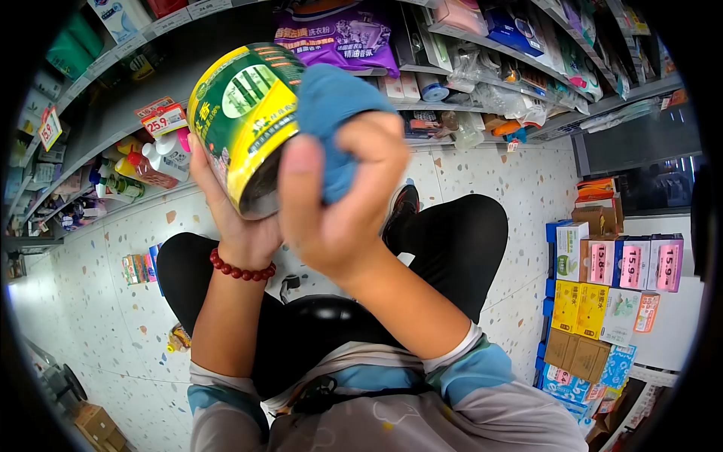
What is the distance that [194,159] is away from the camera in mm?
158

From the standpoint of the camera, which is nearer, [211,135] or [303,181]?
[303,181]

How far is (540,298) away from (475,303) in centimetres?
120.3

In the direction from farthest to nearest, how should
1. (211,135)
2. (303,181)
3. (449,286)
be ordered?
(449,286), (211,135), (303,181)

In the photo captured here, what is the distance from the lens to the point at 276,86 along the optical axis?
13.2 centimetres

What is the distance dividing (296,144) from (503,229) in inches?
15.60

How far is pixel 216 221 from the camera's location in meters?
0.20

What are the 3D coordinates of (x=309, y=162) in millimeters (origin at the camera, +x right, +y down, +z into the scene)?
(-24, -31, 110)

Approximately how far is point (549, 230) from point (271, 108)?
5.153 feet

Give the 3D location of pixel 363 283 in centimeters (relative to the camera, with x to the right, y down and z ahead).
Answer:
(0.5, 5.3, 20.2)

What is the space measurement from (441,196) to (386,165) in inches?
34.46

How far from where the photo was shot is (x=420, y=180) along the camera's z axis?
0.88 metres

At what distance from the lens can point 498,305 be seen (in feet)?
3.21

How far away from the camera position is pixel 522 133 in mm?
879

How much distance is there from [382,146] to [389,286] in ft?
0.46

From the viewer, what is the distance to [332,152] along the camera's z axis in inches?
4.54

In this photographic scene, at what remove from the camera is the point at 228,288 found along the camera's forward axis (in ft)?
0.71

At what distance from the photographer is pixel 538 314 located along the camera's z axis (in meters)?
1.08

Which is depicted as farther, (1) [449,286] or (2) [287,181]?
(1) [449,286]

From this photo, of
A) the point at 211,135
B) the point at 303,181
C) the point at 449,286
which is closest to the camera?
the point at 303,181

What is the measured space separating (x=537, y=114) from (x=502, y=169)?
44.5 centimetres

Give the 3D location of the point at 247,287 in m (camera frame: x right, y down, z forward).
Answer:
(-0.122, 0.070, 0.228)
